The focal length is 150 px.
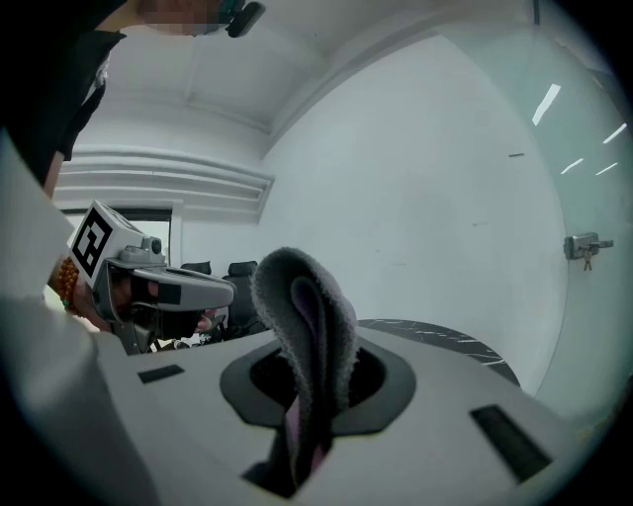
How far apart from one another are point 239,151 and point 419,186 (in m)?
2.169

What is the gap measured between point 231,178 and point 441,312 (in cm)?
195.1

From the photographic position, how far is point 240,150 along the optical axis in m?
1.671

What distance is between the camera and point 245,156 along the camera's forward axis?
5.624 ft

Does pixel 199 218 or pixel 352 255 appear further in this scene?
pixel 199 218

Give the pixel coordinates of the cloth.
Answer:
[308,327]

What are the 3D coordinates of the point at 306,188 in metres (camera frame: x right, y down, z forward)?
(-0.125, -0.532, 1.178)

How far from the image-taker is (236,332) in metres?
1.103

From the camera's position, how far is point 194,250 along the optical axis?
134.3 cm

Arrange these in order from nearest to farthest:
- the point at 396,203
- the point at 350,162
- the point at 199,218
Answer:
the point at 396,203
the point at 350,162
the point at 199,218

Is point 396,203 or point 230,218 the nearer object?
point 396,203

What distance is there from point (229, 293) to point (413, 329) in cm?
70.2

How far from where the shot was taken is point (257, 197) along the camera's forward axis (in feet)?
6.004

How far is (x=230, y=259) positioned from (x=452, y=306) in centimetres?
196.4

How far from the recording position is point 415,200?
63.4cm

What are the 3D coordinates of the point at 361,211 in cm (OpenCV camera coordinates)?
(23.6, -23.7, 84.4)

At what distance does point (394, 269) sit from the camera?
713mm

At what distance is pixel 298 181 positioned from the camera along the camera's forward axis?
125.6 centimetres
